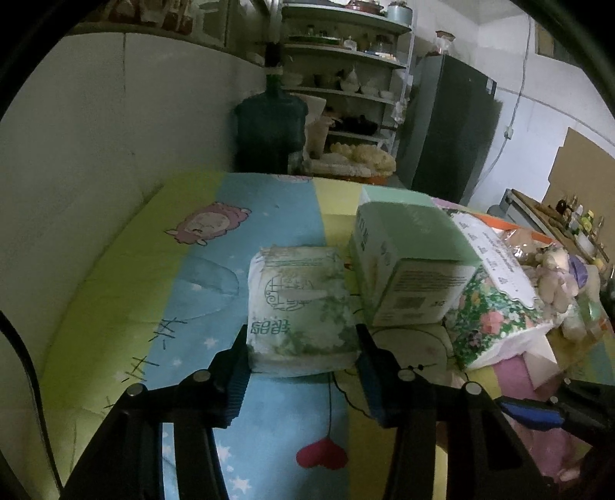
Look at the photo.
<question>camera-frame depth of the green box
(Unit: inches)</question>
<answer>~4.5 in</answer>
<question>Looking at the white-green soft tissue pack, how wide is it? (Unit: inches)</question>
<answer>~2.0 in</answer>
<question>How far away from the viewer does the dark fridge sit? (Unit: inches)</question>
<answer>~52.3 in</answer>
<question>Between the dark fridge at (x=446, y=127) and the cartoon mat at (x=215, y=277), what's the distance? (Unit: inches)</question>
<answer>~76.9 in</answer>
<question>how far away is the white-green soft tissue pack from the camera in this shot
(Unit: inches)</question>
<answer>~4.3 in</answer>
